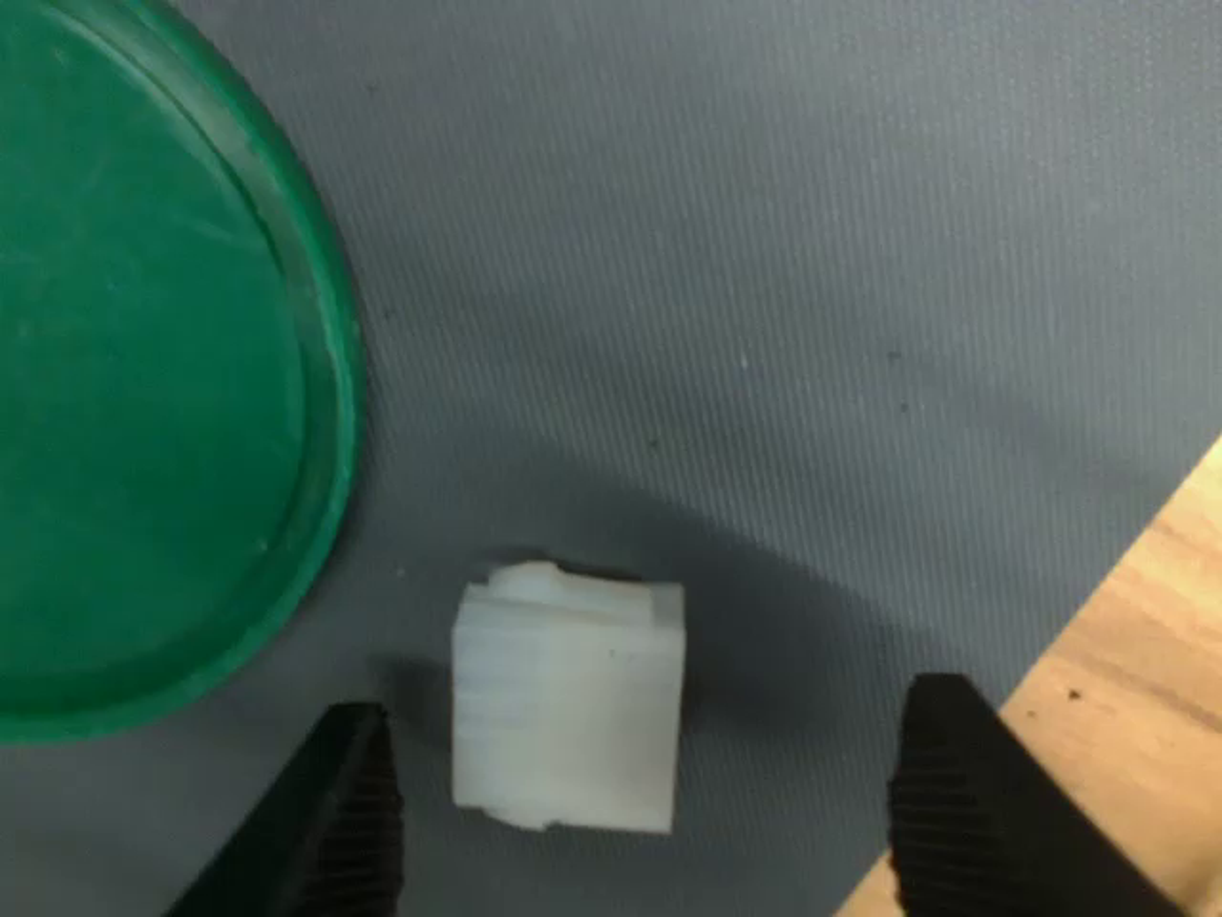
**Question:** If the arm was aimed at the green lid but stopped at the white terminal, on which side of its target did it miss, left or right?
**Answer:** right

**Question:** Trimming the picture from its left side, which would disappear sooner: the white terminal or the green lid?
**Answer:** the green lid

